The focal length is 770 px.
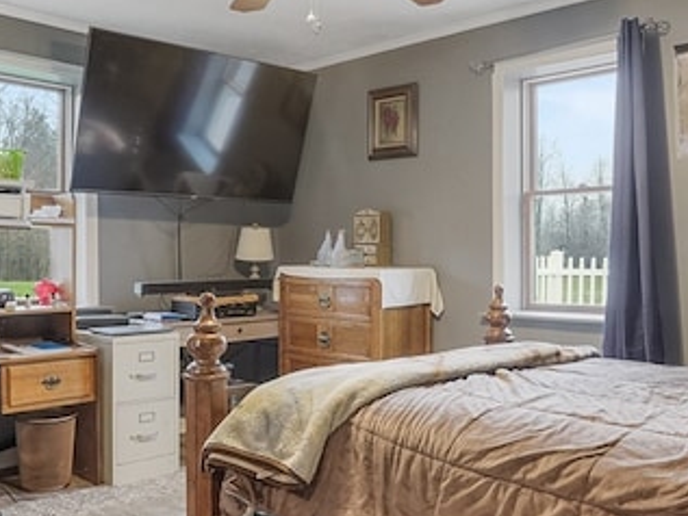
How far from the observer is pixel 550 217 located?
415 centimetres

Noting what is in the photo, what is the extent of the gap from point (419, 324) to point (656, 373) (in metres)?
1.97

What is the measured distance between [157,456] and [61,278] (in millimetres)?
1149

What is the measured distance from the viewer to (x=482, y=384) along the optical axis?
2.08m

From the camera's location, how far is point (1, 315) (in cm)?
364

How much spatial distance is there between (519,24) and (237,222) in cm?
224

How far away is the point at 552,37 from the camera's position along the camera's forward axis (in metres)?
3.93

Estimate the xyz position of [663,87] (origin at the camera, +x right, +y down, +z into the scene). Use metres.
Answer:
(1.48, -0.79, 3.53)

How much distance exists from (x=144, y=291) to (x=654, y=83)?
303 centimetres

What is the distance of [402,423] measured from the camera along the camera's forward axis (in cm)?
181

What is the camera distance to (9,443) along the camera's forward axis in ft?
13.2

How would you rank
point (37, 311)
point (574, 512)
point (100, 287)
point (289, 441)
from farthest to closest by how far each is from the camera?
point (100, 287), point (37, 311), point (289, 441), point (574, 512)

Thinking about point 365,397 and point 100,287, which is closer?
point 365,397

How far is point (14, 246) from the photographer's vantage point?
4.16 m

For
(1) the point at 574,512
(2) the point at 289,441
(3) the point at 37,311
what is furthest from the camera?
(3) the point at 37,311

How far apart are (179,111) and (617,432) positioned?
11.1 feet

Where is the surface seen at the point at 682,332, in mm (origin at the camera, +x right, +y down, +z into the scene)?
(1561, 346, 3489)

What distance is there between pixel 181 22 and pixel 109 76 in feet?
1.94

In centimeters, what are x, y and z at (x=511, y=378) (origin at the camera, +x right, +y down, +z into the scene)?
(48, 35, 219)

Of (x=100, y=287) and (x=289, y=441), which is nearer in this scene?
(x=289, y=441)

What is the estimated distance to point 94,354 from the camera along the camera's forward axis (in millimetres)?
3775

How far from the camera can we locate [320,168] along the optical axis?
514 cm
